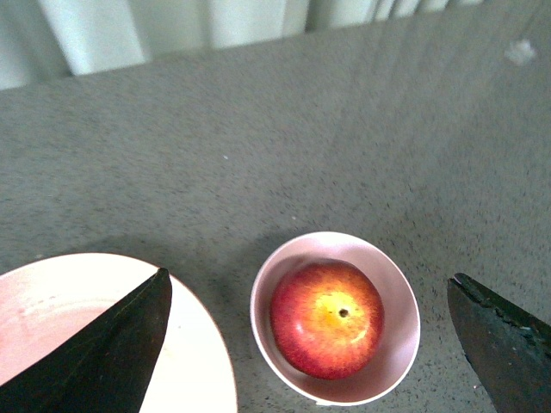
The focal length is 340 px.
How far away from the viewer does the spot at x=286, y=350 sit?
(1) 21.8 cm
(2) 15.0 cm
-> (1) 21.8 cm
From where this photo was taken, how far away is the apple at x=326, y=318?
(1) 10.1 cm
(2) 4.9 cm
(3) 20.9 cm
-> (3) 20.9 cm
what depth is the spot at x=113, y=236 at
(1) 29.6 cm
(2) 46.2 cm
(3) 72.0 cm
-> (1) 29.6 cm
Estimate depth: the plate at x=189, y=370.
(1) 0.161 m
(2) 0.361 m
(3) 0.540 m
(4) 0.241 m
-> (4) 0.241 m
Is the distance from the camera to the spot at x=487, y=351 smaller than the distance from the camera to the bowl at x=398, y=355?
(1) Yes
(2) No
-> (1) Yes
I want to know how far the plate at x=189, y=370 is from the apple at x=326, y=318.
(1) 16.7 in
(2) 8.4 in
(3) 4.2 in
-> (3) 4.2 in
